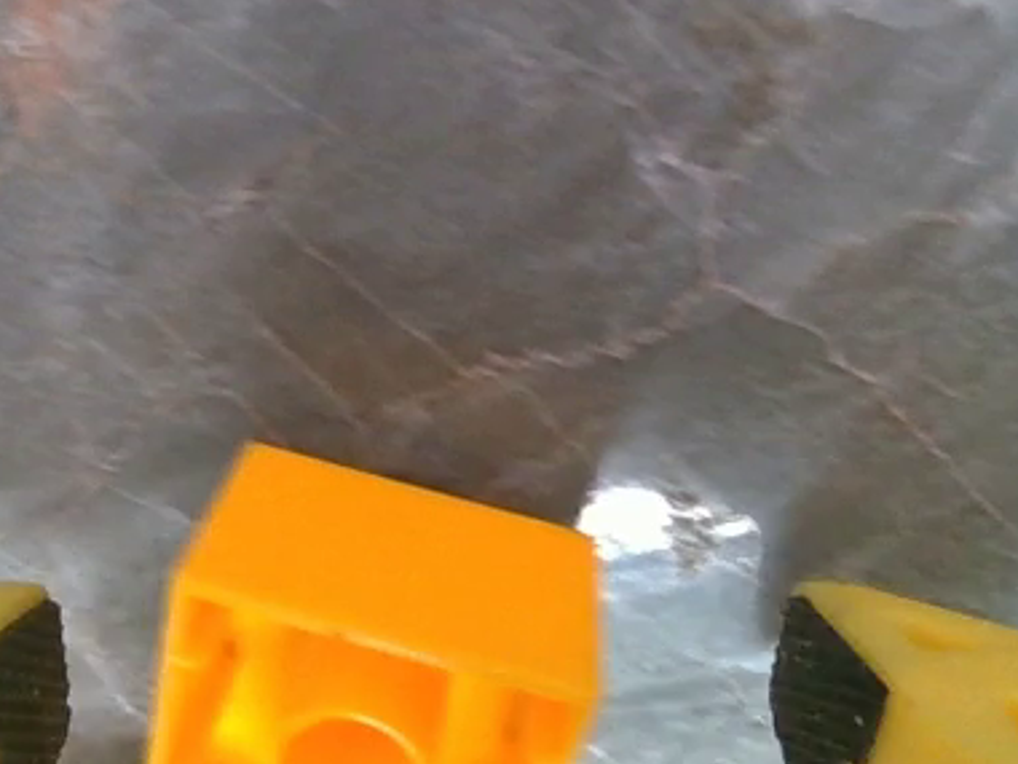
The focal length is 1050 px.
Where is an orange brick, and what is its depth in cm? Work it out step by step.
Position in the image: (379, 647)
Edge pixels: (161, 660), (582, 741)
Size in the image = √((582 - 161)² + (741 - 660)²) = 429 px
Physical size ≈ 3.1 cm
Distance from the camera = focal length × physical size / size in the image = 1050 × 3.1 / 429 = 7.6 cm
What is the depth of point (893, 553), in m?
0.09
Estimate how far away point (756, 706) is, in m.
0.10
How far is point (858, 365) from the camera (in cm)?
8.6
